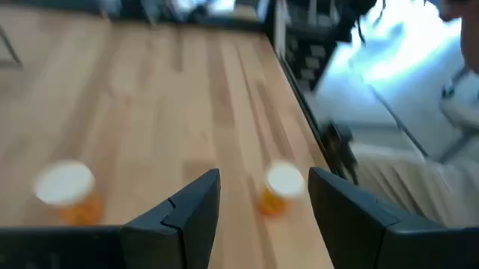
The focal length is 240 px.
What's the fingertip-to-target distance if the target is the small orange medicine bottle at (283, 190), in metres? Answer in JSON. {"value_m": 0.17}
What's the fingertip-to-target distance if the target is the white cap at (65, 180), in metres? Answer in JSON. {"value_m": 0.21}
